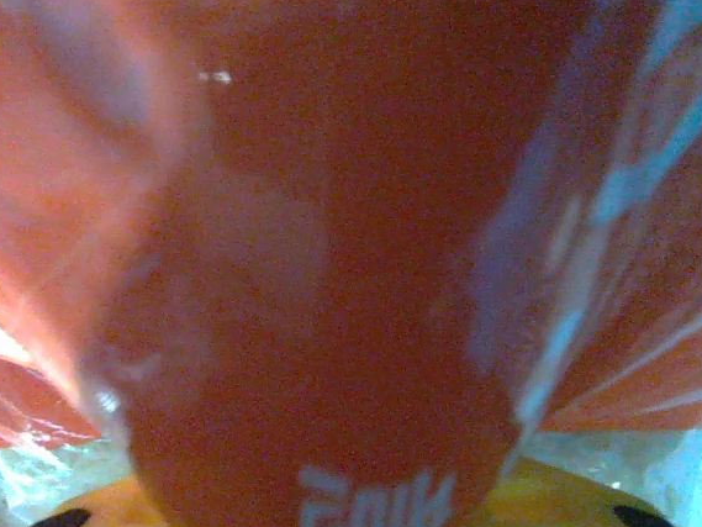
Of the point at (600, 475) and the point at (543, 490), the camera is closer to the point at (543, 490).
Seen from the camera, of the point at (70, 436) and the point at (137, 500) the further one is the point at (70, 436).
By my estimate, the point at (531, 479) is 7.0 cm from the camera.
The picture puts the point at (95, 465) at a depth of 11.1 cm.
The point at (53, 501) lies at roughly 11.7 cm from the camera.
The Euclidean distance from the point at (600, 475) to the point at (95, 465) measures 12.0 cm.
